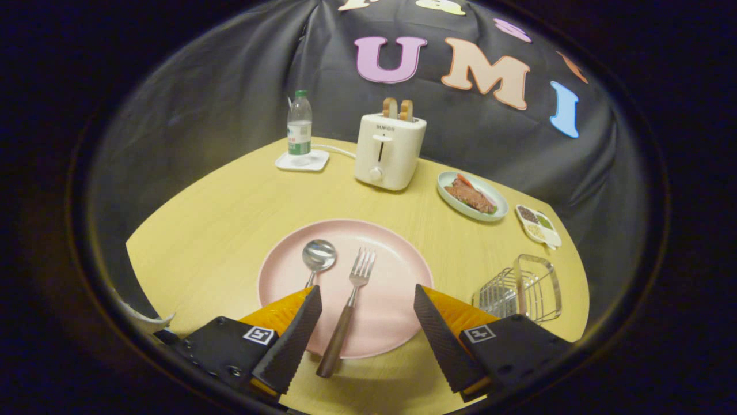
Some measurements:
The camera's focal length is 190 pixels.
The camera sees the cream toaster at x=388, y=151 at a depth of 34.6 centimetres.
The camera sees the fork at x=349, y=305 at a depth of 19.0 centimetres.
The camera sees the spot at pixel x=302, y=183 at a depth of 40.0 centimetres.
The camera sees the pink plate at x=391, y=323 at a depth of 18.1 centimetres.
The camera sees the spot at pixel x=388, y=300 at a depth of 20.7 centimetres.
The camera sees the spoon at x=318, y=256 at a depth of 23.4 centimetres.
